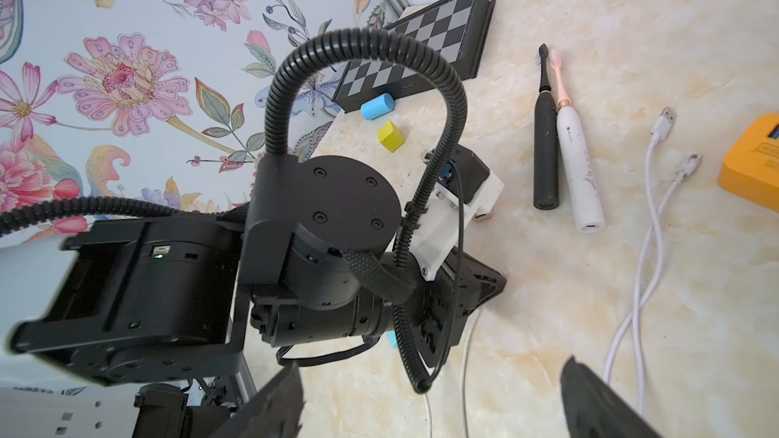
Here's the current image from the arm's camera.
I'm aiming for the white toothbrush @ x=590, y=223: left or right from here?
Right, I think.
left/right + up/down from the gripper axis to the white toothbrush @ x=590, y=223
Shift 13.6 cm right and 4.4 cm down.
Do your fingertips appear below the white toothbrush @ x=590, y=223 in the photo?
Yes.
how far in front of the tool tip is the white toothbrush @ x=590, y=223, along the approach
Looks like 17.7 cm.
